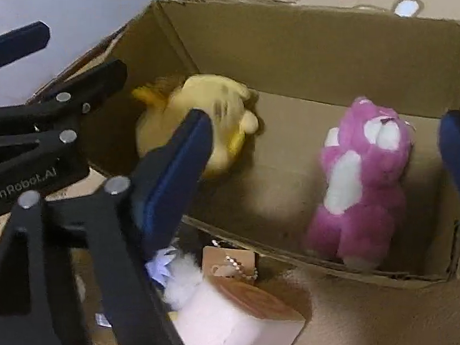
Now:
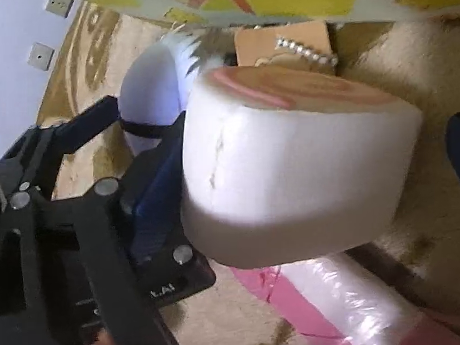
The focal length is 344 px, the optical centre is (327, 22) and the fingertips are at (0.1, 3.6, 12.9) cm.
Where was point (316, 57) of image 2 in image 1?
[249, 273]
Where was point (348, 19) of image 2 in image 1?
[267, 255]
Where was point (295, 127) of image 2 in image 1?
[261, 328]
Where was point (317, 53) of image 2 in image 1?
[250, 270]
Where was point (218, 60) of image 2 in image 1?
[191, 257]
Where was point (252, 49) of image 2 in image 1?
[211, 259]
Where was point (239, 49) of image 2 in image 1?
[205, 258]
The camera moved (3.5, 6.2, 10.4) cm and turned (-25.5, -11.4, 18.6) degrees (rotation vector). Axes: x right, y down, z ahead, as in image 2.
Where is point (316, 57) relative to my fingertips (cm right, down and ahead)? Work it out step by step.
Match in image 1: (249, 273)
Lens distortion: noticeable, but triangulation still works here
Corrected for the turn = (249, 273) rotated by (25.5, 11.4, -18.6) degrees = (372, 87)
Parallax in x = 372 − 316 = 56 px
Pixels from centre = 372 − 327 = 45 px
Depth = (focal length × move right − pixels from centre × move ahead) / parallax = (344 × 3.5 − 45 × 10.4) / 56 = (1204 − 468) / 56 = 736 / 56 = 13.1 cm
Right of the camera = (x − centre x) × depth / focal length = (316 − 327) × 13.1 / 344 = -0.4 cm
Down from the camera = (y − centre y) × depth / focal length = (57 − 22) × 13.1 / 344 = 1.3 cm
From the fingertips = (right, down, depth) − fingertips = (-0.4, 1.3, 13.1) − (0.1, 3.6, 12.9) = (-0.5, -2.3, 0.2) cm
Is that point where the fingertips would close? no
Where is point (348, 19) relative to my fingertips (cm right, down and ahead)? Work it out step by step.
Match in image 1: (267, 255)
Lens distortion: too large to triangulate
Estimated depth ≈ 13.2 cm
Right of the camera = (x − centre x) × depth / focal length = (348 − 327) × 13.2 / 344 = 0.8 cm
Down from the camera = (y − centre y) × depth / focal length = (19 − 22) × 13.2 / 344 = -0.1 cm
From the fingertips = (right, down, depth) − fingertips = (0.8, -0.1, 13.2) − (0.1, 3.6, 12.9) = (0.7, -3.7, 0.3) cm
Is that point where the fingertips would close? no
